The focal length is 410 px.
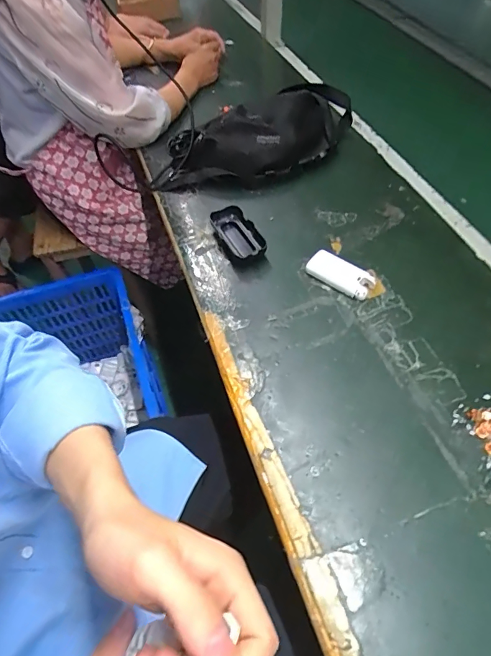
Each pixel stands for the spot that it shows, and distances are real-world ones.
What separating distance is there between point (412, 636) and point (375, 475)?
0.135 meters

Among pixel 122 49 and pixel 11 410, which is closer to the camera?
pixel 11 410

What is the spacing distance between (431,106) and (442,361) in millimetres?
861

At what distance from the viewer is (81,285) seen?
1.044 metres

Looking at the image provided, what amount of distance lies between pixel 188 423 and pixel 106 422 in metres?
0.304

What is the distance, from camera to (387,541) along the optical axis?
39.9cm

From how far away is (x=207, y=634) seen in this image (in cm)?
18.6

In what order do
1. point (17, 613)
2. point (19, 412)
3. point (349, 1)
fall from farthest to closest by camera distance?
point (349, 1), point (17, 613), point (19, 412)

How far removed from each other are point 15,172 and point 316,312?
2.151 feet

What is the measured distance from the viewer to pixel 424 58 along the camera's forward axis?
3.328 ft

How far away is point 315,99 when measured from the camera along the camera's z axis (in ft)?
2.406

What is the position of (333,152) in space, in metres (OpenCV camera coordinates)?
(0.152, -0.303, 0.717)

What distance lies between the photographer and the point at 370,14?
3.641 feet

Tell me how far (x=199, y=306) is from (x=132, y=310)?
0.457m

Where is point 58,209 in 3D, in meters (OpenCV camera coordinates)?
(-0.389, -0.246, 0.862)

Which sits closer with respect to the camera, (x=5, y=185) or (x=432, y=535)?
(x=432, y=535)

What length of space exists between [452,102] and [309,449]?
0.959 m

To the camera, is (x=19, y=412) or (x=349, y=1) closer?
(x=19, y=412)

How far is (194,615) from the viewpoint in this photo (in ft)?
0.622

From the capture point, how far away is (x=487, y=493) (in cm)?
41.9

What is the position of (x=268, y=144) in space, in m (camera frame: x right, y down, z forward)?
(0.039, -0.305, 0.691)

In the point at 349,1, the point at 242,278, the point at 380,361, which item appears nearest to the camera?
the point at 380,361

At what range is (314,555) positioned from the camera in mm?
396
